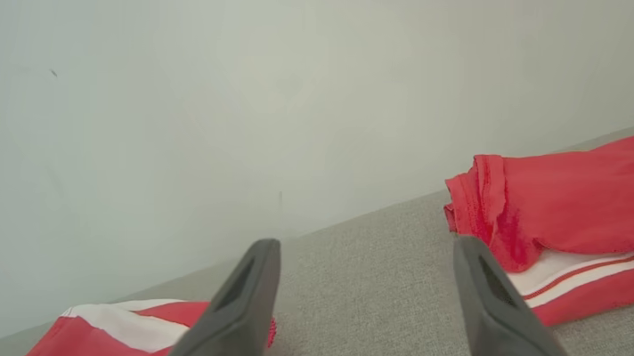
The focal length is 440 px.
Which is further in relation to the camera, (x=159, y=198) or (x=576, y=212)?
(x=159, y=198)

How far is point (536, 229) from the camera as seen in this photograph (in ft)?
0.80

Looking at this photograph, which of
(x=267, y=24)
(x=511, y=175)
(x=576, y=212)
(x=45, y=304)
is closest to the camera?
(x=576, y=212)

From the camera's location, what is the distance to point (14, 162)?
2.091 ft

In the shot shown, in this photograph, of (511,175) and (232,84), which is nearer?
(511,175)

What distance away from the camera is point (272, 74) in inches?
22.32

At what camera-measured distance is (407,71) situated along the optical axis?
547mm

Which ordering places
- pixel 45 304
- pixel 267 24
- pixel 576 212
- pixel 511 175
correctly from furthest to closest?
pixel 45 304 → pixel 267 24 → pixel 511 175 → pixel 576 212

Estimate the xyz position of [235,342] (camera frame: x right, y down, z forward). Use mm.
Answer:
(-15, 31, 82)

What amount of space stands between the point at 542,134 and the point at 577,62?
0.309 ft

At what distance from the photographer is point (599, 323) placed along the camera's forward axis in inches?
7.87

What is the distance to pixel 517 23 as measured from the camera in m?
0.52

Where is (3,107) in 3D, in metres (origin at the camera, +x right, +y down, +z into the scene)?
(-0.392, -0.086, 0.616)

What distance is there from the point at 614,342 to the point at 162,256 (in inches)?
23.58

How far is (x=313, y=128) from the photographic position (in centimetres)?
58.1

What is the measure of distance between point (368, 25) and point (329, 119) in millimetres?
120

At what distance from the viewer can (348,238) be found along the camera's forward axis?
404 millimetres

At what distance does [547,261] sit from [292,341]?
0.17 m

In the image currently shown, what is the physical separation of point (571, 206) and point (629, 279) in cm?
6.2

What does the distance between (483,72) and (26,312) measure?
2.491 ft

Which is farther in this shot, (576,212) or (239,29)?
(239,29)

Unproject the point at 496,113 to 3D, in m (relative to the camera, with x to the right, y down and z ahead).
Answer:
(0.230, -0.085, 0.547)

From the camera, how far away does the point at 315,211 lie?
2.011ft
